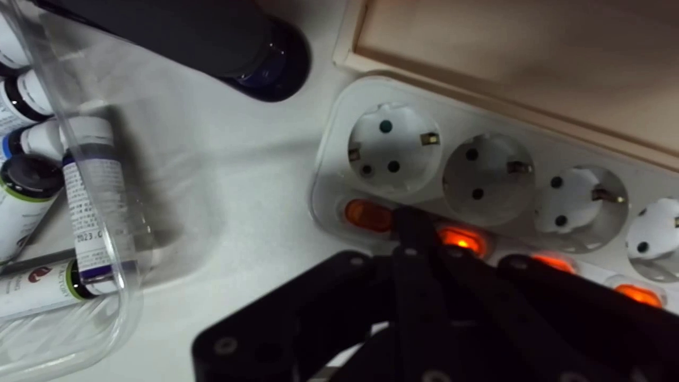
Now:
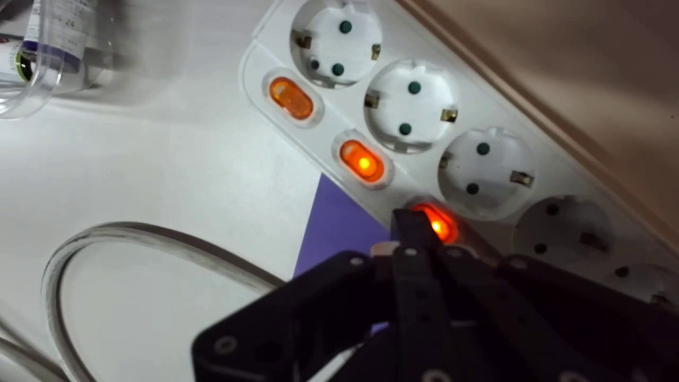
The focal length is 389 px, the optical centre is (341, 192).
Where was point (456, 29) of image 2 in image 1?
[477, 82]
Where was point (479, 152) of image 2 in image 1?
[553, 186]
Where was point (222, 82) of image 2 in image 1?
[273, 215]
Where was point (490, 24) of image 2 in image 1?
[505, 66]
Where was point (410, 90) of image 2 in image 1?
[469, 158]
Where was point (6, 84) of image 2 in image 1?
[61, 310]
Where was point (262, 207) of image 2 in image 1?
hidden
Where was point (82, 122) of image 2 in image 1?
[146, 308]
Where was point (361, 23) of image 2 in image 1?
[400, 117]
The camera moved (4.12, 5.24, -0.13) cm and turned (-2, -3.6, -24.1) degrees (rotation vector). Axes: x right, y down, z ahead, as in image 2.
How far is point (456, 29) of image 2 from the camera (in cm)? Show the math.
Match in image 1: (477, 82)
Lens distortion: small
Without the rotation = (477, 82) rotated by (2, 3.6, 24.1) degrees = (543, 137)
Shift in y = 137 − 29 = 108 px
Pixels from centre = 137 − 192 = -55 px
Depth = (focal length × move down − pixels from centre × move ahead) / shift = (389 × 5.24 − (-55) × (-0.13)) / 108 = (2038.36 − 7.15) / 108 = 2031.21 / 108 = 18.8 cm
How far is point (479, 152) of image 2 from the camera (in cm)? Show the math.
Match in image 1: (553, 186)
Lens distortion: small
Without the rotation = (553, 186) rotated by (2, 3.6, 24.1) degrees = (571, 268)
Shift in y = 268 − 152 = 116 px
Pixels from centre = 268 − 192 = 76 px
Depth = (focal length × move down − pixels from centre × move ahead) / shift = (389 × 5.24 − 76 × (-0.13)) / 116 = (2038.36 − (-9.88)) / 116 = 2048.24 / 116 = 17.7 cm
